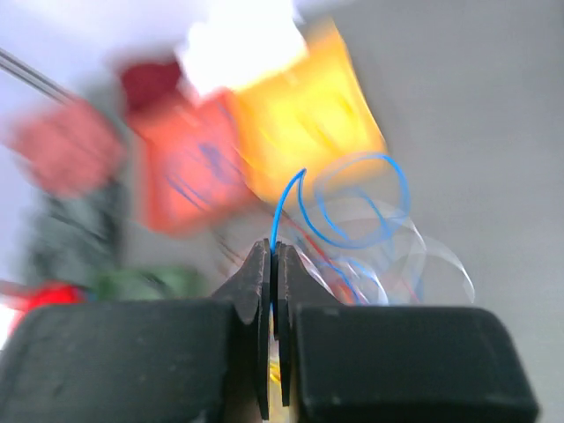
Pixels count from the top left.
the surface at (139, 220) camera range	66.4 centimeters
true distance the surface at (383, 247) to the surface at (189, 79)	48.2 centimeters
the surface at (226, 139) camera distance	63.8 centimeters
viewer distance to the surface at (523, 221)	39.7 centimeters
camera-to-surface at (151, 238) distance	63.8 centimeters
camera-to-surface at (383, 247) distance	45.5 centimeters
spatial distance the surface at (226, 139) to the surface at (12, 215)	50.7 centimeters
